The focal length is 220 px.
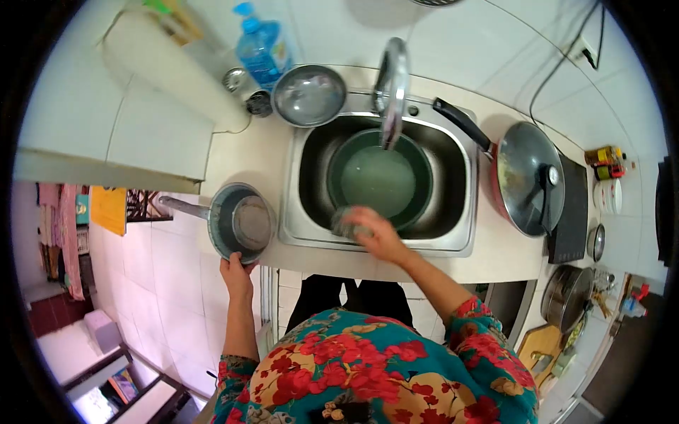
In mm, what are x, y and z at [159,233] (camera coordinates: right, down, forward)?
(-1337, 152, 1154)

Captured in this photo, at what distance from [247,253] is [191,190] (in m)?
0.242

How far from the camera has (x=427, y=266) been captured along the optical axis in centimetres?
37.2

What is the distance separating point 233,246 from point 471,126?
0.603 meters

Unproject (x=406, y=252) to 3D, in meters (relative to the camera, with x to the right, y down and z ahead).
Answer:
(0.119, 0.073, 0.392)

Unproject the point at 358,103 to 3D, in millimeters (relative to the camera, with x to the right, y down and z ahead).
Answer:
(33, -238, 430)

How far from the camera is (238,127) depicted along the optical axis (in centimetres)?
49.4

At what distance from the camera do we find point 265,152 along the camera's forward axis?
1.629ft

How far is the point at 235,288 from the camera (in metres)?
0.377

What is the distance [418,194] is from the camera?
0.579 m

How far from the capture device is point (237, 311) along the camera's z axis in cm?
36.0

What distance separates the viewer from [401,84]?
0.195 metres

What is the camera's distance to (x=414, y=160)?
0.568 metres

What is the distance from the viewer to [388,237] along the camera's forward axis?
39.6 centimetres

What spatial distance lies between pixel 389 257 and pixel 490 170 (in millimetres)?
350
